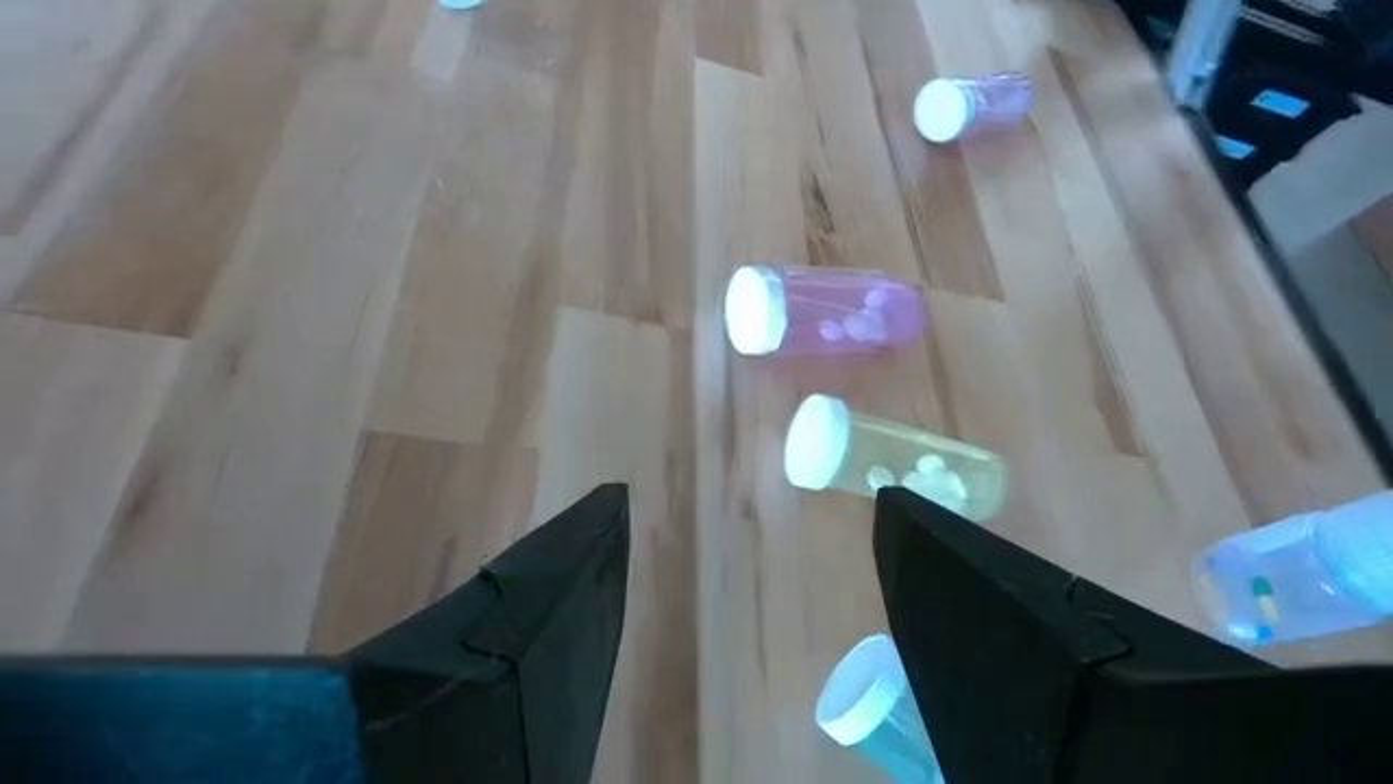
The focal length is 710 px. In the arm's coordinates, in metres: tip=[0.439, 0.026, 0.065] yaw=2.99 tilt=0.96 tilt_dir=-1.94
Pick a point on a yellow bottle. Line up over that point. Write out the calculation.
Yellow bottle: pixel (893, 456)
Where the gripper would land: (652, 639)
Gap right in the image ~ 0.064 m
Gap up in the image ~ 0.052 m
Image right, in the arm's axes = (cos(yaw), sin(yaw)) = (cos(2.99), sin(2.99)) = (-0.989, 0.151)
Image up, in the arm's axes = (-sin(yaw), cos(yaw)) = (-0.151, -0.989)
Move = gap right * image right + gap up * image up = 0.064 * (-0.989, 0.151) + 0.052 * (-0.151, -0.989) = (-0.071, -0.042) m
New position = tip + move = (0.439, 0.026) + (-0.071, -0.042) = (0.368, -0.016) m
Distance to move = sqrt((-0.071)**2 + (-0.042)**2) = 0.082 m
Already lined up (within 0.02 m)? 0.082 >= 0.02, so no
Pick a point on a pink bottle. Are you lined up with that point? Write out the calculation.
Pink bottle: pixel (823, 310)
Where the gripper would land: (652, 639)
Gap right in the image ~ 0.044 m
Gap up in the image ~ 0.097 m
Image right, in the arm's axes = (cos(yaw), sin(yaw)) = (cos(2.99), sin(2.99)) = (-0.989, 0.151)
Image up, in the arm's axes = (-sin(yaw), cos(yaw)) = (-0.151, -0.989)
Move = gap right * image right + gap up * image up = 0.044 * (-0.989, 0.151) + 0.097 * (-0.151, -0.989) = (-0.058, -0.089) m
New position = tip + move = (0.439, 0.026) + (-0.058, -0.089) = (0.381, -0.063) m
Distance to move = sqrt((-0.058)**2 + (-0.089)**2) = 0.106 m
Lined up (within 0.02 m)? 0.106 >= 0.02, so no
